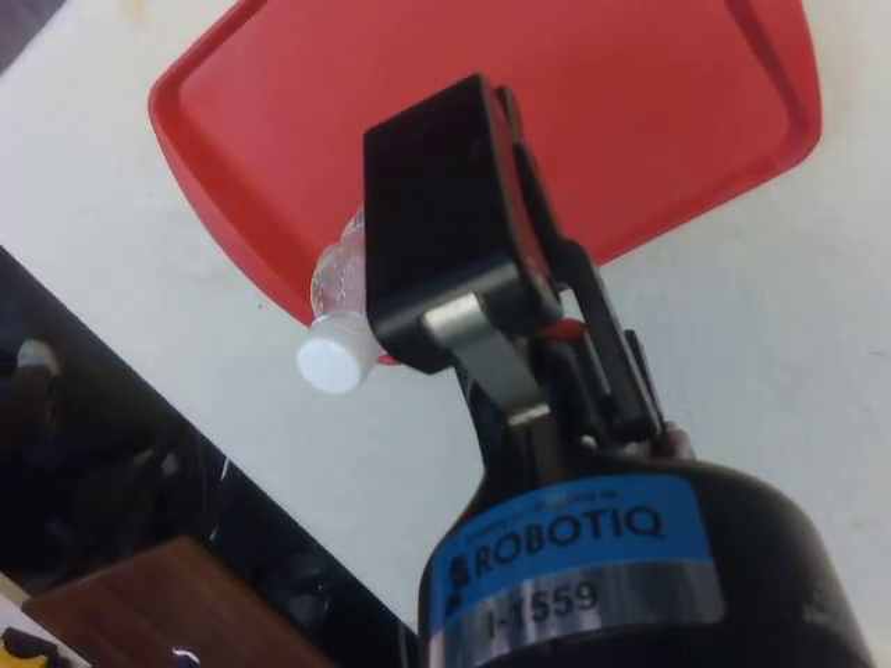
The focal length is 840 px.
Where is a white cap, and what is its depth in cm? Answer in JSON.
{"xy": [338, 354], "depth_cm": 35.8}
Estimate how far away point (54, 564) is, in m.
1.816
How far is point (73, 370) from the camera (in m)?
1.982
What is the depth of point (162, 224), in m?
0.640
